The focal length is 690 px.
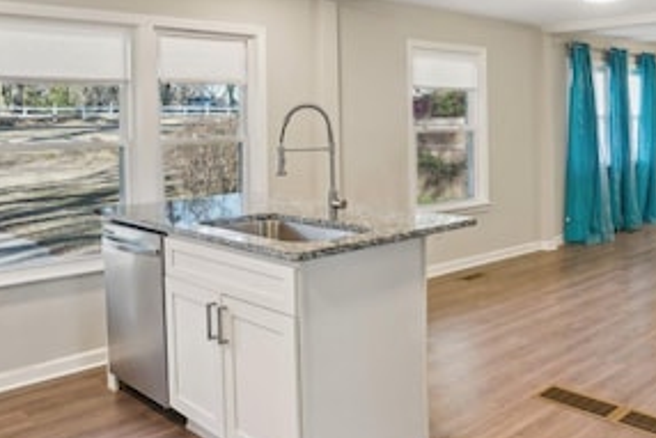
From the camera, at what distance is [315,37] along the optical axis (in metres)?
4.97

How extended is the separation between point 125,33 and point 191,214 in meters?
1.38

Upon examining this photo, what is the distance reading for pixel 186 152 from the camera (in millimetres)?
4525

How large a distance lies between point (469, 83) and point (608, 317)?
2495 millimetres

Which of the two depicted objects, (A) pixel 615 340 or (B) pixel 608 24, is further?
(B) pixel 608 24

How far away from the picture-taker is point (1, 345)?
3.91m

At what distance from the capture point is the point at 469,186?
20.6 ft

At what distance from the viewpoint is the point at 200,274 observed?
299 centimetres

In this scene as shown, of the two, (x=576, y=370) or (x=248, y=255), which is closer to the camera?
(x=248, y=255)

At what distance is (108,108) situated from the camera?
13.8 feet

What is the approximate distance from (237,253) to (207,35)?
7.26ft

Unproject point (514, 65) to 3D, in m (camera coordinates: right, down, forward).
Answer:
(1.81, -1.49, 6.42)

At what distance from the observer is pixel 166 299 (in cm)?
327

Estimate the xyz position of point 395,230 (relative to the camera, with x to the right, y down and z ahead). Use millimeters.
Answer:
(269, 35, 2711)

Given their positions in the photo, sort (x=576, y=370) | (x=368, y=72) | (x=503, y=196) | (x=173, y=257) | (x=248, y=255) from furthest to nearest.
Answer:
(x=503, y=196), (x=368, y=72), (x=576, y=370), (x=173, y=257), (x=248, y=255)

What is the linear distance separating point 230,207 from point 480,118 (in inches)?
128

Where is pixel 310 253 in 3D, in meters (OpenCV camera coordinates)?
(-0.05, 0.11, 2.41)

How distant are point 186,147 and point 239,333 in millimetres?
2020

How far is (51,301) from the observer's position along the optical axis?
404 centimetres

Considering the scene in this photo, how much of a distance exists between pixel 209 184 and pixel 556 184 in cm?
376

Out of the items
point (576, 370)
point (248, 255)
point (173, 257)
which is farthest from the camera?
point (576, 370)

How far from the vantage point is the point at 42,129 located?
4000 millimetres
